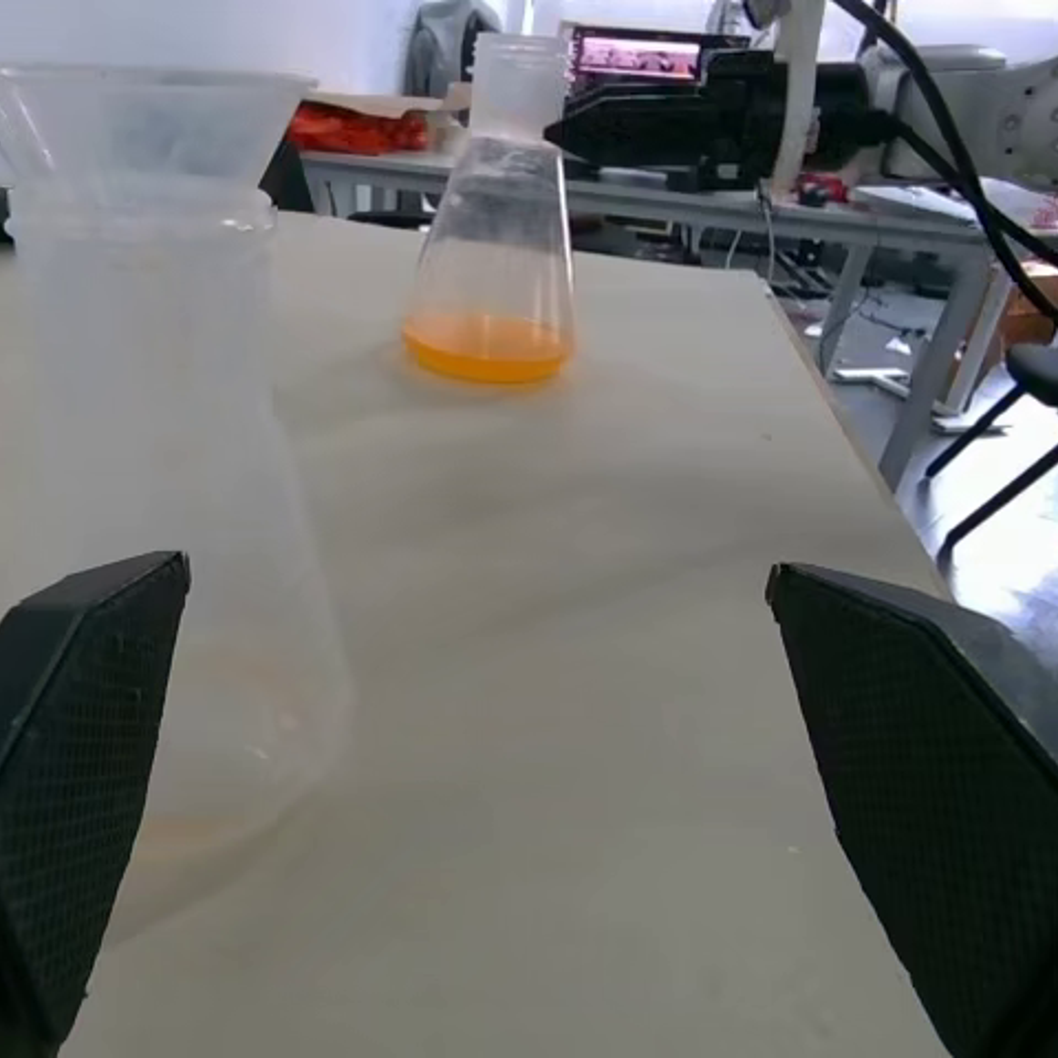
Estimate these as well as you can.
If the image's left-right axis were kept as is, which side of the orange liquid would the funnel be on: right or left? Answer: left
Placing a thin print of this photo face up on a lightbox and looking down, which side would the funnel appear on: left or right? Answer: left
